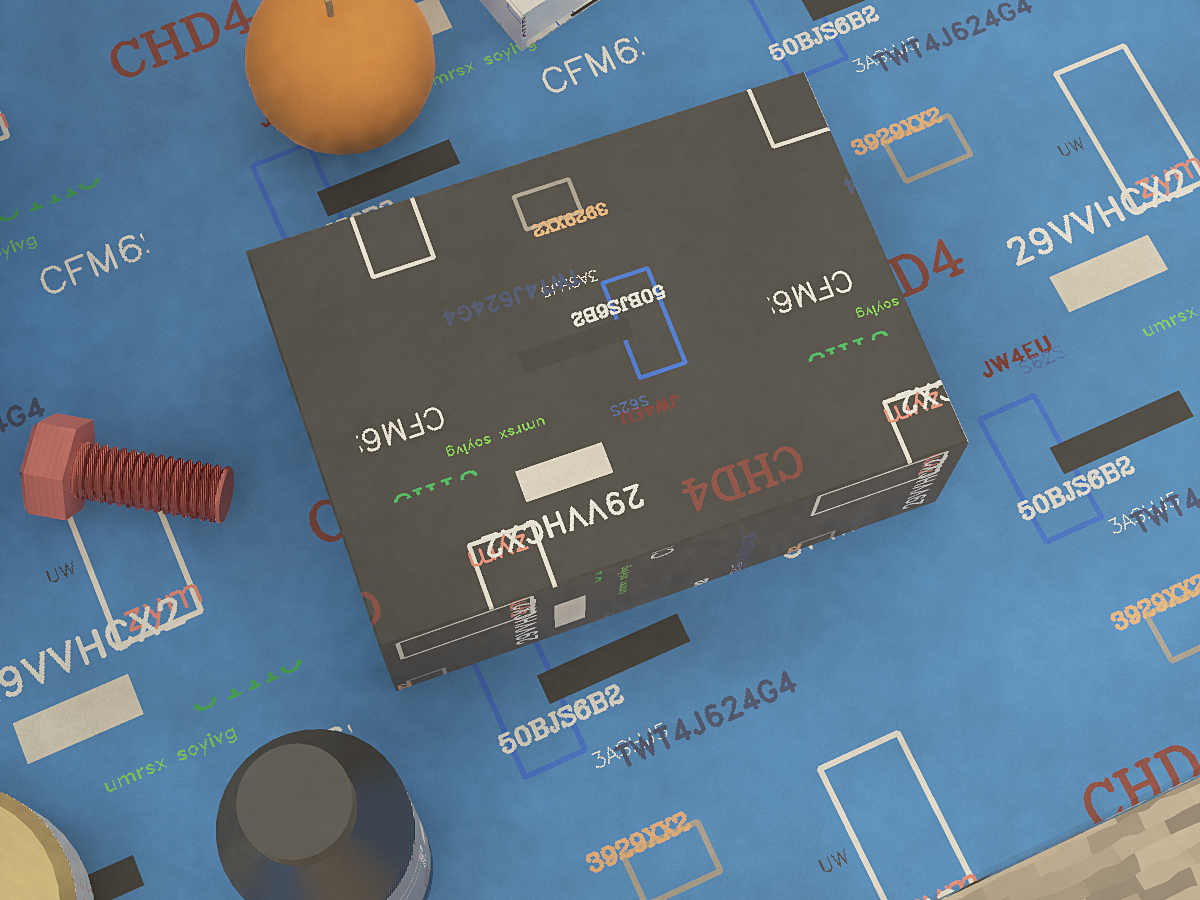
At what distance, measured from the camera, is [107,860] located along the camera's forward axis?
2.190 feet

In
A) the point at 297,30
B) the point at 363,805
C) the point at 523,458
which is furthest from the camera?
the point at 297,30

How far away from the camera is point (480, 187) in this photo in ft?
2.22

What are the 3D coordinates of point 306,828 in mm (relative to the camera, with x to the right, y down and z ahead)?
(-75, 97, 533)

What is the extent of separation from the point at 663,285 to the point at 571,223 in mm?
37

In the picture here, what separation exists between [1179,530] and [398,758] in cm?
27.5

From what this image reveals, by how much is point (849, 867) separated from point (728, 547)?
0.11m

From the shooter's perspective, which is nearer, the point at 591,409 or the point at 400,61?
the point at 591,409

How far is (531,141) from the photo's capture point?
2.467ft

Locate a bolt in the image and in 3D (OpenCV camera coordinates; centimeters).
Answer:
(114,476), at (-16.0, 0.9, 68.3)

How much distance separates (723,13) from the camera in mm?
770

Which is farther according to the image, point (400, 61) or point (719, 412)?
point (400, 61)

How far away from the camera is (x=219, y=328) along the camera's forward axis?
0.73 metres

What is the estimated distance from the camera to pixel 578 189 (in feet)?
2.22

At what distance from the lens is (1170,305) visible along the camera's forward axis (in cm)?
73.5

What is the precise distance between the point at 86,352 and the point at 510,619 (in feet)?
0.62

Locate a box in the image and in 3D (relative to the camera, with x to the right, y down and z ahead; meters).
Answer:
(605, 377), at (0.002, -0.023, 0.655)

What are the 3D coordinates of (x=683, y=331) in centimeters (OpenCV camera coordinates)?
(2.7, -3.8, 66.0)

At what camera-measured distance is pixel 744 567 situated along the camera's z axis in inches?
27.52
